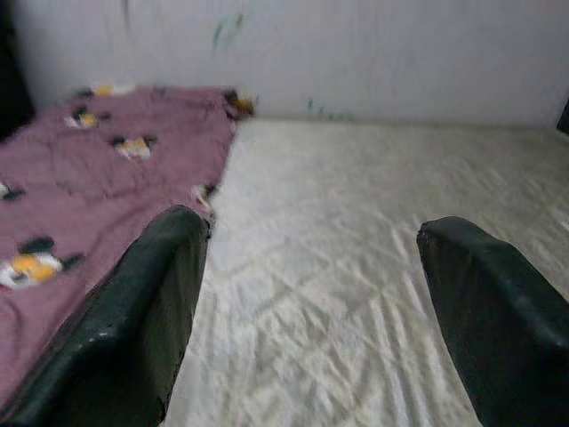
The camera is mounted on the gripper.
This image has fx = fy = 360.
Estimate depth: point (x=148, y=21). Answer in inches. It's 44.7 in away.
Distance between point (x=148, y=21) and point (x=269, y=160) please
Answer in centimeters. My estimate is 61.2 cm.
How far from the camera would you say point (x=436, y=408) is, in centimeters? It's about 44.6 cm away.
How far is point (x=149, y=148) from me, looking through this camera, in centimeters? It's roughly 98.8 cm from the lens.
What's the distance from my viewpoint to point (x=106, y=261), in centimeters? I'd estimate 62.1 cm.
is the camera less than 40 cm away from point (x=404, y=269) No.
